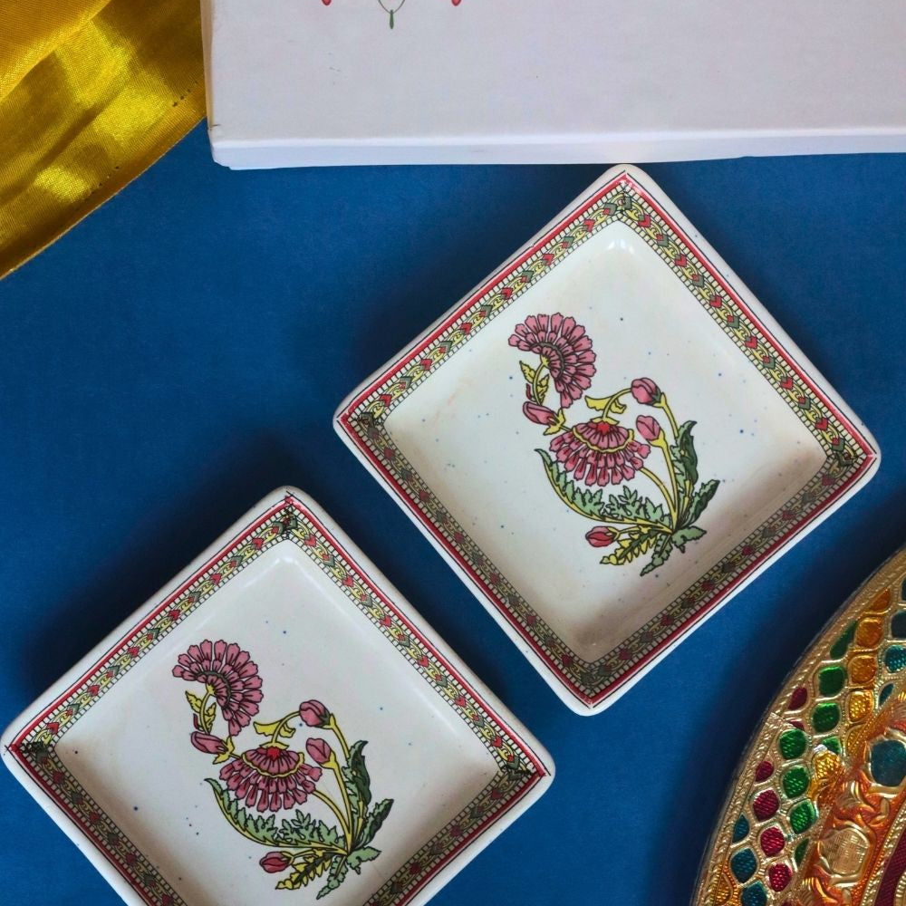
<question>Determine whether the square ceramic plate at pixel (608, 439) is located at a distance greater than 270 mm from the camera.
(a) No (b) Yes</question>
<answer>(b) Yes</answer>
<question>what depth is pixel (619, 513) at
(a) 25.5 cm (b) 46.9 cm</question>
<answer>(b) 46.9 cm</answer>
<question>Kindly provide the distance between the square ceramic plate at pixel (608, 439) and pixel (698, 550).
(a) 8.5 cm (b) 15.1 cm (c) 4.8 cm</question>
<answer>(c) 4.8 cm</answer>
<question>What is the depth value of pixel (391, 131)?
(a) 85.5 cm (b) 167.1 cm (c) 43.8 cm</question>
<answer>(c) 43.8 cm</answer>
